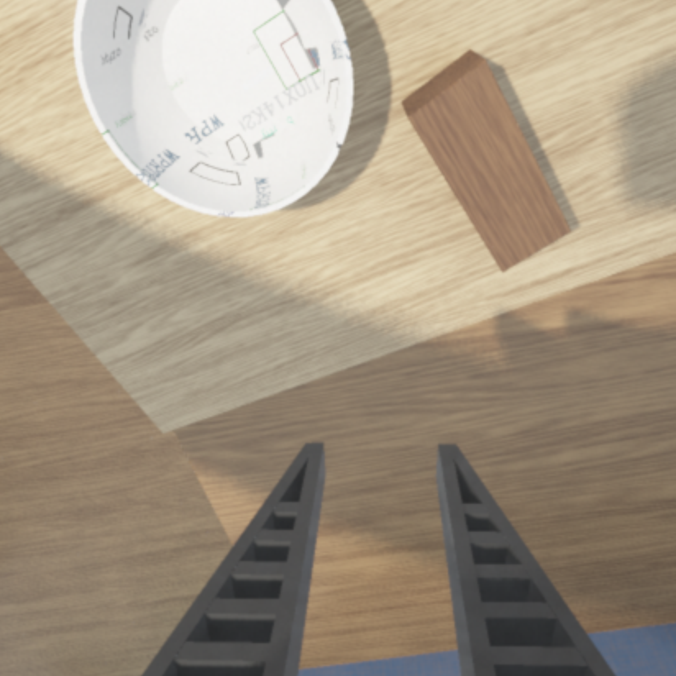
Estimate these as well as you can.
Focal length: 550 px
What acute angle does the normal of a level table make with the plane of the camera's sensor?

roughly 57°

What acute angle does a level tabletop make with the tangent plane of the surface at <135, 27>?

roughly 55°

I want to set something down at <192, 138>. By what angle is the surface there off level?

roughly 49°

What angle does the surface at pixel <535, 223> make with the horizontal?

roughly 0°

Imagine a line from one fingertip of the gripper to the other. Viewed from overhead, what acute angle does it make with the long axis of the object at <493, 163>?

roughly 55°

